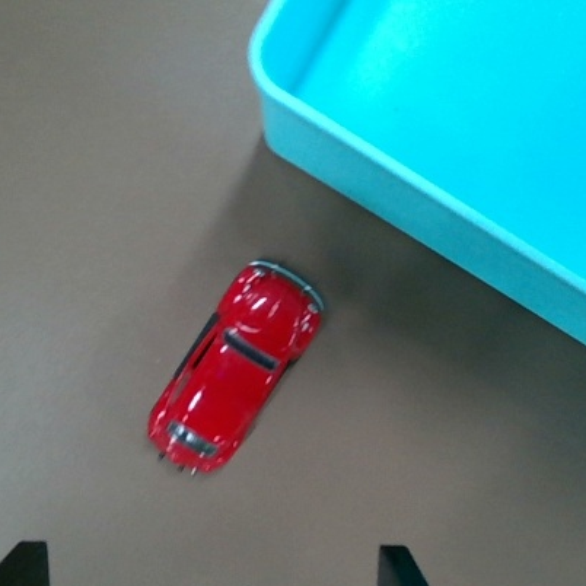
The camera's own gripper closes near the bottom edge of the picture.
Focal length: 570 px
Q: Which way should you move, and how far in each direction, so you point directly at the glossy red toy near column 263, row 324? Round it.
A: 2 cm right and 6 cm up.
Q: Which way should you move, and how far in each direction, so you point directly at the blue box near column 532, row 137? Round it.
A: 16 cm right and 16 cm up.
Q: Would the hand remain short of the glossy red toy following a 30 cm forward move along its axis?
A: No.
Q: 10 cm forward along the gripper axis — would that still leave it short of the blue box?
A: Yes.
